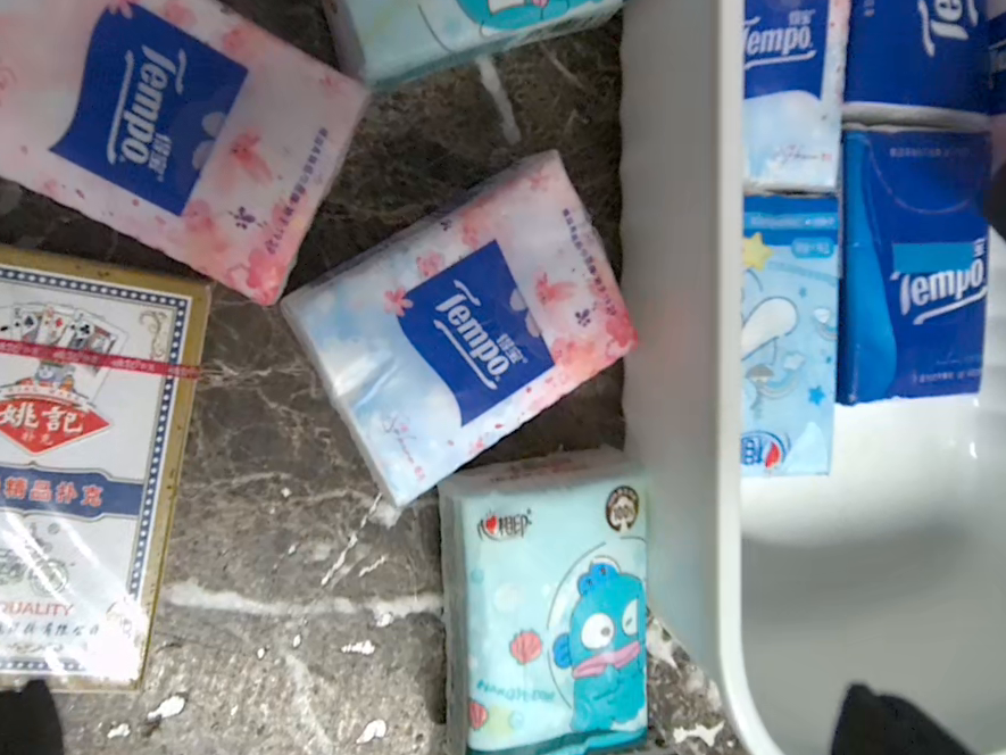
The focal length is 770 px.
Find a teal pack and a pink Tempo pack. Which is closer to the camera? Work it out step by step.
Teal pack: pixel (539, 523), depth ≈ 18.9 cm
Pink Tempo pack: pixel (123, 97), depth ≈ 15.4 cm
Depths: 15.4 < 18.9
Closer: pink Tempo pack
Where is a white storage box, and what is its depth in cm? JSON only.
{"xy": [979, 575], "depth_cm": 24.8}
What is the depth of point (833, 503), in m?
0.252
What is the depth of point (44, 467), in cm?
16.3
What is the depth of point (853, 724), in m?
0.097
